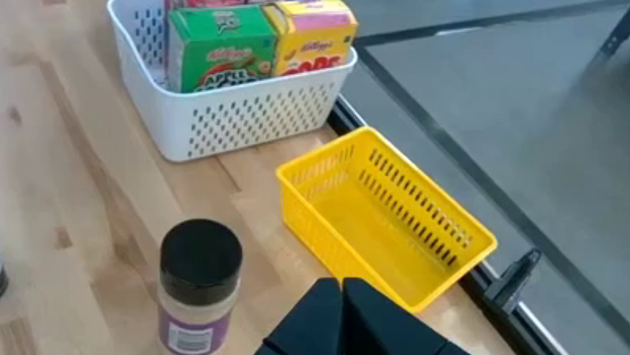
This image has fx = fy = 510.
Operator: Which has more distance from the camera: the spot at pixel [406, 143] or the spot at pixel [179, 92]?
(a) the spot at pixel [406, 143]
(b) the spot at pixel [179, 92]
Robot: (a)
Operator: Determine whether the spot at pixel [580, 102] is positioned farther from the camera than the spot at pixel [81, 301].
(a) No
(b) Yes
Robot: (b)
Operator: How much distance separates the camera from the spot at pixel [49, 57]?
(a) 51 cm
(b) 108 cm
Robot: (a)
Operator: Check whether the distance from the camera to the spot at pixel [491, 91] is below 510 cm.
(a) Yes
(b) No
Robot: (a)
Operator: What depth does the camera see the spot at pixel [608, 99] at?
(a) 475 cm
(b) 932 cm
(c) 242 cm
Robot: (c)
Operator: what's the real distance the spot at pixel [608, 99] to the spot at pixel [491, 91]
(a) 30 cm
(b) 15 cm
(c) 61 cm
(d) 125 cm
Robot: (c)
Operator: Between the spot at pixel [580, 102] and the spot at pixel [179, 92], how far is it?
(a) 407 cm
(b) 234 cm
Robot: (b)
